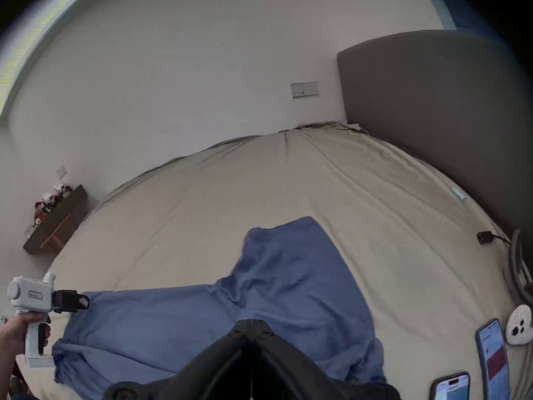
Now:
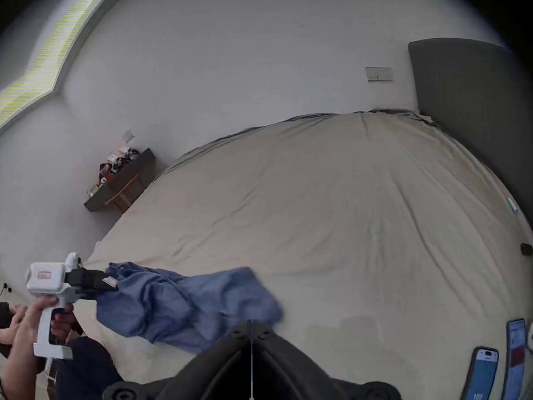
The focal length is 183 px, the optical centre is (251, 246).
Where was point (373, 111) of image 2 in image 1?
[298, 128]
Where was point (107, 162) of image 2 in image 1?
[42, 200]
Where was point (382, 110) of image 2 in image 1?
[307, 126]
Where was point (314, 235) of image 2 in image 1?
[209, 279]
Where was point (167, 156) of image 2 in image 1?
[98, 193]
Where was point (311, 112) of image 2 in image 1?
[235, 137]
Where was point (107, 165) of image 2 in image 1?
[42, 204]
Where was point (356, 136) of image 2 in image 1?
[275, 154]
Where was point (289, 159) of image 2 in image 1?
[200, 190]
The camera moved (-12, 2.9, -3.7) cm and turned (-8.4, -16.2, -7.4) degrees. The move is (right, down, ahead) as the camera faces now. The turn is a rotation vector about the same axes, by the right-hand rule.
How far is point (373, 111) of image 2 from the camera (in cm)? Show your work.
Match in image 1: (298, 128)
Lens distortion: too large to triangulate
Depth ≈ 77.7 cm
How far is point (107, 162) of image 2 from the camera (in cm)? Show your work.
Match in image 1: (42, 200)
Lens distortion: too large to triangulate
Depth ≈ 134.7 cm
